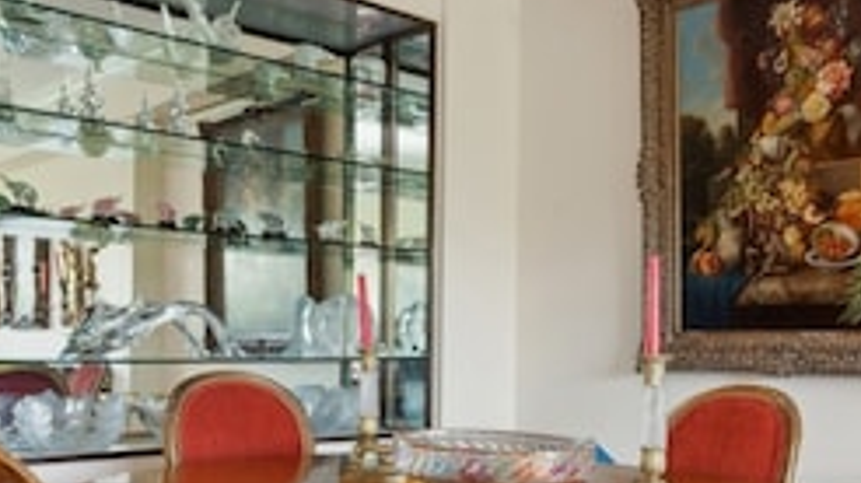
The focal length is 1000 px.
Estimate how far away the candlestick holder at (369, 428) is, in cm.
226.4
